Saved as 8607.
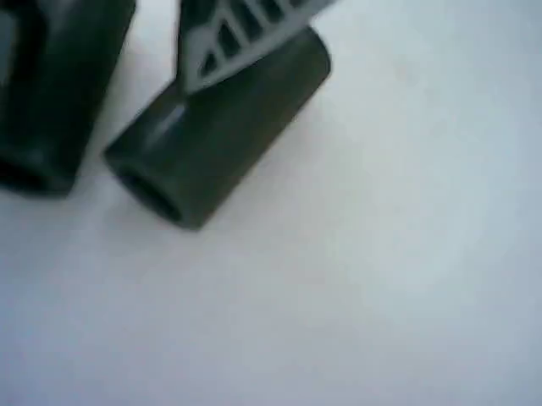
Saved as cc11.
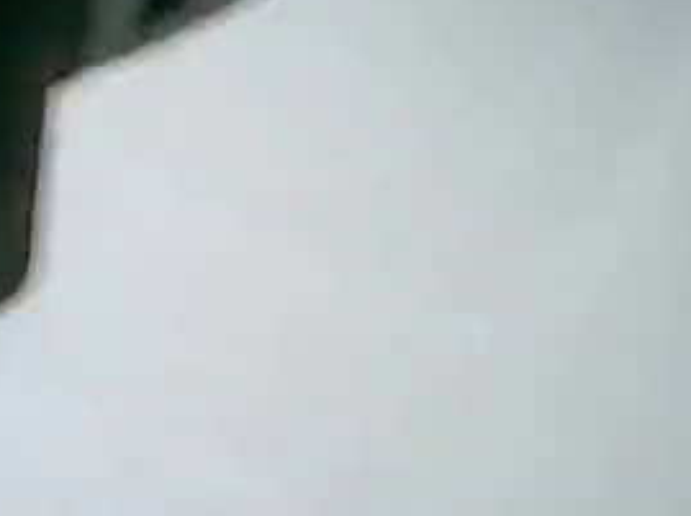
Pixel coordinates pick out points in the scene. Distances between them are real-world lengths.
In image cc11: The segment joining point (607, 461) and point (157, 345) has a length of 9.6 centimeters.
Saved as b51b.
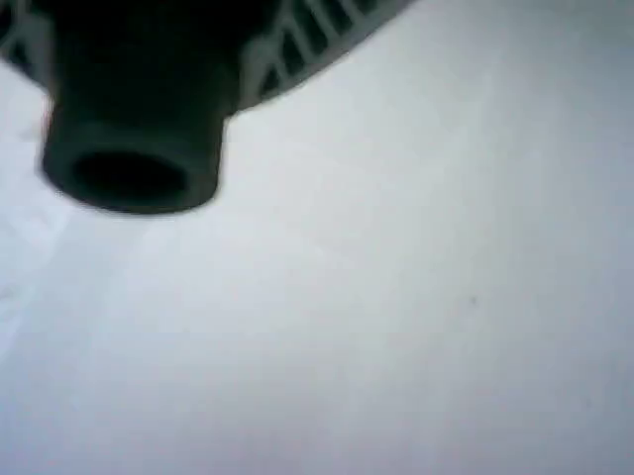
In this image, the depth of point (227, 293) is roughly 22.9 centimeters.
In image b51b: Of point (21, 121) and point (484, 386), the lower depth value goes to point (21, 121).
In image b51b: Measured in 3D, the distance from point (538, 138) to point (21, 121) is 25.2 centimeters.
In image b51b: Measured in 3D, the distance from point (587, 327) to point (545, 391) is 4.2 centimeters.
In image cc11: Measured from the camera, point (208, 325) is 23.2 centimeters away.
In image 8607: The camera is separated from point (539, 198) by 17.4 centimeters.
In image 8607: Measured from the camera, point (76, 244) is 16.8 centimeters away.
